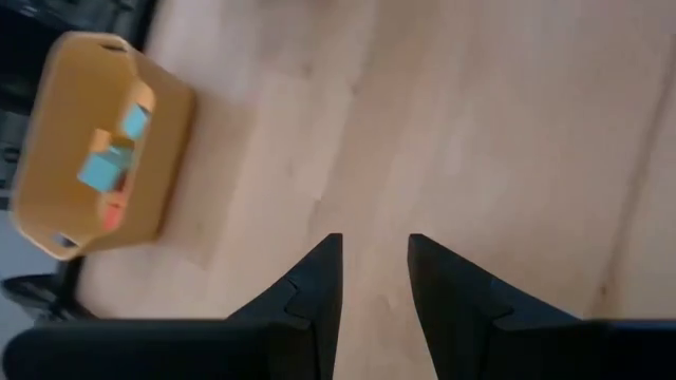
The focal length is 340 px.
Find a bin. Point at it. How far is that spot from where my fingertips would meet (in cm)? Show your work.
Where the fingertips would meet: at (372, 253), depth ≈ 11.0 cm
Bin: at (101, 77), depth ≈ 37.7 cm
Forward = object depth − fingertip depth = 37.7 − 11.0 = 26.7 cm
Right of the fingertips ≈ -27.6 cm
Down from the fingertips ≈ -14.8 cm
Distance = √(forward² + right² + down²) = √(26.7² + (-27.6)² + (-14.8)²) = 41.2 cm
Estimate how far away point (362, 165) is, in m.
0.264
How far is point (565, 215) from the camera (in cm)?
20.1
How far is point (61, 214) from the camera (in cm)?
34.9
